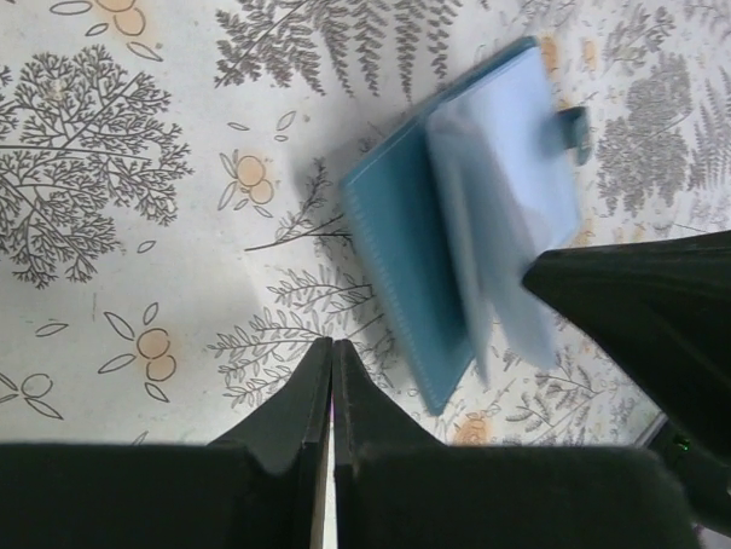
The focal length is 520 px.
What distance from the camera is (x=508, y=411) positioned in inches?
10.86

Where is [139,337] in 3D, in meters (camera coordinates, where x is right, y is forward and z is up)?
(-0.065, 0.146, -0.018)

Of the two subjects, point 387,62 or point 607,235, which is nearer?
point 387,62

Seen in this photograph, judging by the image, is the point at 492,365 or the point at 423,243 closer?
the point at 423,243

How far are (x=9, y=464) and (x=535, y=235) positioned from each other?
0.250 m

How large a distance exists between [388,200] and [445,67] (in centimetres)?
7.5

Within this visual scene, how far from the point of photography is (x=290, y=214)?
0.176 metres

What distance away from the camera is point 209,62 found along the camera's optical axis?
0.501 feet

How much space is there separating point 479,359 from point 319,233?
3.83 inches

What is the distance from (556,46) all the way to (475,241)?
135mm

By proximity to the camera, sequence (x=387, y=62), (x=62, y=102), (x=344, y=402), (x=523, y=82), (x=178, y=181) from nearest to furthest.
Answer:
(x=344, y=402), (x=62, y=102), (x=178, y=181), (x=387, y=62), (x=523, y=82)

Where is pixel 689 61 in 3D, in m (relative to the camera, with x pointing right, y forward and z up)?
(0.237, 0.390, 0.156)

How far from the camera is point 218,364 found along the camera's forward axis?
0.163 meters

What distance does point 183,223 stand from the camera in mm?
152

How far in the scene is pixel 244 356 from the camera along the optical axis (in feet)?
0.556

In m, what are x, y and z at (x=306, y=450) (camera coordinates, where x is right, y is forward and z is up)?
(-0.008, 0.071, -0.024)

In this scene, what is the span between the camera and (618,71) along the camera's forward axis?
12.61 inches

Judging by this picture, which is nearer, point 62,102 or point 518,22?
point 62,102

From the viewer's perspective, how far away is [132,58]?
0.454ft

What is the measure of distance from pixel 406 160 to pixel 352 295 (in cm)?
5.4

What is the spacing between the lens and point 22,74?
4.80 inches

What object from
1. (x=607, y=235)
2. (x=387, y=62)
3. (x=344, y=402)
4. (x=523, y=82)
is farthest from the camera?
(x=607, y=235)

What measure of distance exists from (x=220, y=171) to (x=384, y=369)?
0.103 meters
